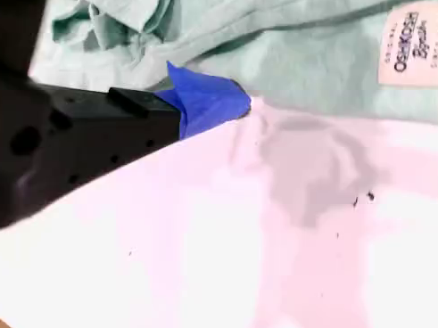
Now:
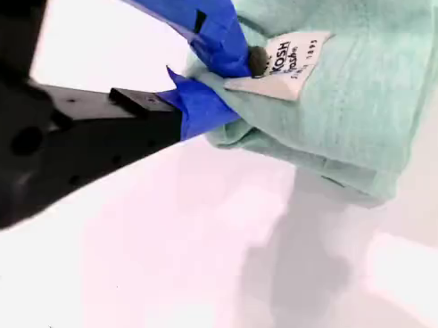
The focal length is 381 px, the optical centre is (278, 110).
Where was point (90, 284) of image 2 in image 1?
[40, 224]
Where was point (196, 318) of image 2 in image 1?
[101, 223]
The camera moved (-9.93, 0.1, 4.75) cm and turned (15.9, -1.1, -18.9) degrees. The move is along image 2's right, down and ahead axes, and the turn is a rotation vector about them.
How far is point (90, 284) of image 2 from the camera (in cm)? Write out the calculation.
Match in image 1: (40, 224)
Lens distortion: too large to triangulate
Depth by eye ≈ 22.0 cm
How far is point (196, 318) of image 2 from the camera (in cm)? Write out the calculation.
Match in image 1: (101, 223)
Lens distortion: too large to triangulate
Depth by eye ≈ 17.3 cm
